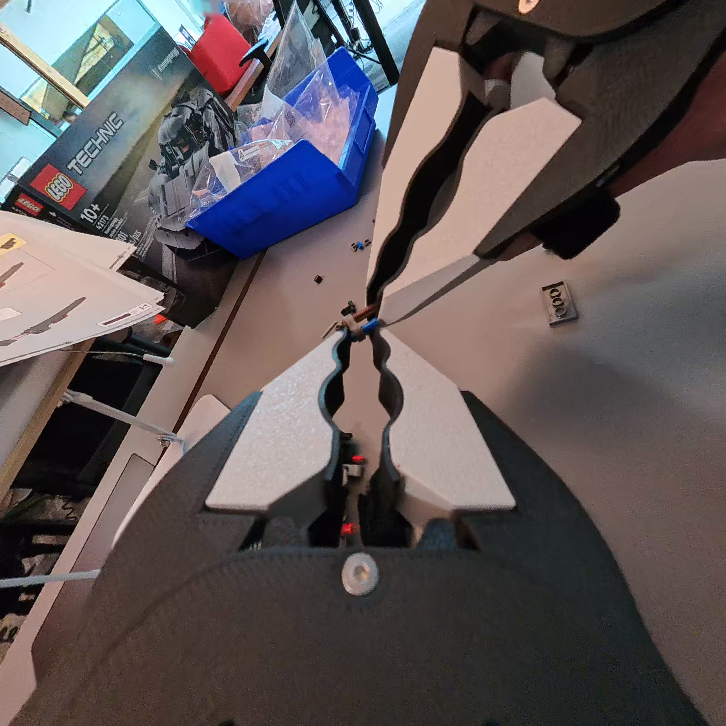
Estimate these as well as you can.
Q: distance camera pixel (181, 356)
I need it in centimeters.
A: 53.4 centimeters
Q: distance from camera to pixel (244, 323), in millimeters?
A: 455 millimeters
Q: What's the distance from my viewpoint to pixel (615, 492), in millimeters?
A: 151 millimeters
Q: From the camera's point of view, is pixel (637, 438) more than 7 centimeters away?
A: yes
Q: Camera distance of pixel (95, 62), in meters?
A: 4.734 meters
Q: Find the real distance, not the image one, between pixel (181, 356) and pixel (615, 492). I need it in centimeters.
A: 59.0 centimeters
